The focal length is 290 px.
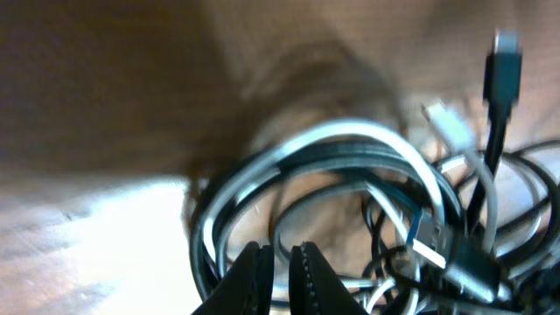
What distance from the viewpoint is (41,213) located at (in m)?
0.086

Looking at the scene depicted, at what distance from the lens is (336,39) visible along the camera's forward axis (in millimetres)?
106

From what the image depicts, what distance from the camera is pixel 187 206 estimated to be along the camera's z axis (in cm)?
10.8

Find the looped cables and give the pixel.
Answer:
[351,150]

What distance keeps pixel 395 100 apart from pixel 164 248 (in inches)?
4.77

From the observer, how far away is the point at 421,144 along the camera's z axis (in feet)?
0.527

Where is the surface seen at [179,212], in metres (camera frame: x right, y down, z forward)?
(-0.039, 0.021, 0.108)

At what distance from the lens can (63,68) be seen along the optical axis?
0.239ft

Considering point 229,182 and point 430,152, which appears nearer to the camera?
point 229,182

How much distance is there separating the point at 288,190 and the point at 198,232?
0.041m

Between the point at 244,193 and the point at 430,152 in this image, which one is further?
the point at 430,152

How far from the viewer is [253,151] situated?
0.111 m

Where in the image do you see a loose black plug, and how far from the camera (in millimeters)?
(502,71), 94 millimeters

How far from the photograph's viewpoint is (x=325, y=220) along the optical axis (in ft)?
0.491

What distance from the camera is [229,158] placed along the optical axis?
0.353 feet

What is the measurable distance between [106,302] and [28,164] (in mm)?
64

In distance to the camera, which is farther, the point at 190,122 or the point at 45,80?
the point at 190,122

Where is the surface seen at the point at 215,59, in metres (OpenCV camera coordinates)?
(-0.021, -0.031, 0.089)

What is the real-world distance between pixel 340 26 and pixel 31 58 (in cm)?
9.4
